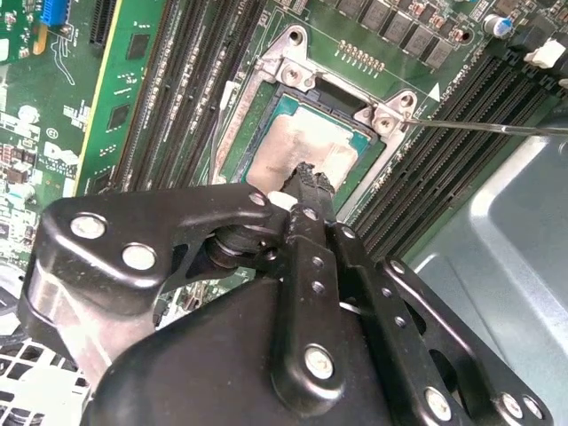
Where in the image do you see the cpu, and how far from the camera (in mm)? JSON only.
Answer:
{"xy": [306, 146], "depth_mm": 160}

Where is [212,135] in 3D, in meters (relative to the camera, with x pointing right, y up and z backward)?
(-0.032, 0.035, -0.163)

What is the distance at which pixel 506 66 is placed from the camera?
0.477 ft

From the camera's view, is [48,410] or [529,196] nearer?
[529,196]

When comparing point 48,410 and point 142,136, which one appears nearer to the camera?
point 142,136

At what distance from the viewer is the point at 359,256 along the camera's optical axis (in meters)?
0.11

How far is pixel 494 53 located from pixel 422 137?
43 mm

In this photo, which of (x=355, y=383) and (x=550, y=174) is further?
(x=550, y=174)

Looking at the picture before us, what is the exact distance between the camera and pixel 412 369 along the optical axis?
0.233 feet

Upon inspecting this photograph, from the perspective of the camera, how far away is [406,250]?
0.20 meters

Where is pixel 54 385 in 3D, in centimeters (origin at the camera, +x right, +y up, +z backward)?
(-15.1, -11.6, -23.1)

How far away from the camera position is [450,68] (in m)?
0.15

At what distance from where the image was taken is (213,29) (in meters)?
0.14

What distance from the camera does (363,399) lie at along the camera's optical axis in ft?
0.22

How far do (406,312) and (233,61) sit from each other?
0.12 meters

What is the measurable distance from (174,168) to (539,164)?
17.2 centimetres

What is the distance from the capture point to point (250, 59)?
14.5cm

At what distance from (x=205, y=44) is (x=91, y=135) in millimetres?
57
